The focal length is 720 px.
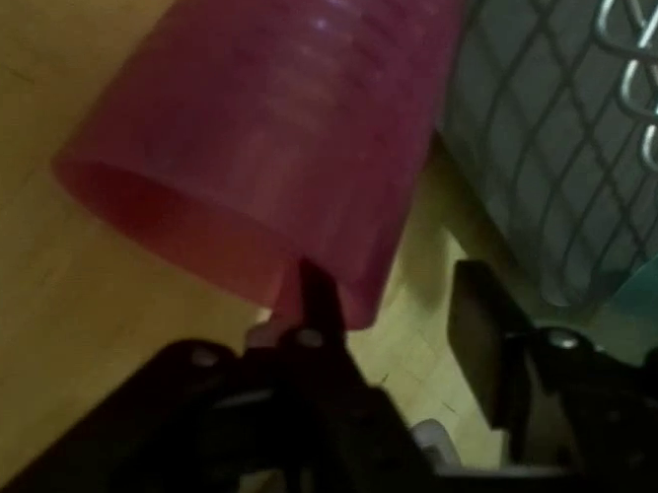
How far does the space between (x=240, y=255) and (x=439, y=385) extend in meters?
0.16

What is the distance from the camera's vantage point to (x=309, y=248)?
0.14 metres

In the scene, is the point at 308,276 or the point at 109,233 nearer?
the point at 308,276

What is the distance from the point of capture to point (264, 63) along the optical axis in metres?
0.13

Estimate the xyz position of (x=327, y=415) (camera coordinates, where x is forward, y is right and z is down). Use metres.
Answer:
(0.098, 0.000, 0.023)

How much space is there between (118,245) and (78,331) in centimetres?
2.5

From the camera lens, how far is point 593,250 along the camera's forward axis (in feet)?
1.09

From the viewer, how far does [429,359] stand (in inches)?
11.89

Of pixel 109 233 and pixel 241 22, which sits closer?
pixel 241 22

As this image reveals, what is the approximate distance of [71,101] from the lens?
16.3 centimetres

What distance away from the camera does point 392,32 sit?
0.15 m

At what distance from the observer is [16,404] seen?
0.570 feet

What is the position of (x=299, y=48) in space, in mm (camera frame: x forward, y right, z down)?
(136, -6, -37)

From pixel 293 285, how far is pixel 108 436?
0.237ft

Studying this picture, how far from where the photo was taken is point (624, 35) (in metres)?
0.26

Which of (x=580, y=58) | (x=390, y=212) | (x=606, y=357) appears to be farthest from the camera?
(x=580, y=58)

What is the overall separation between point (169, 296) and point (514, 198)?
140 mm
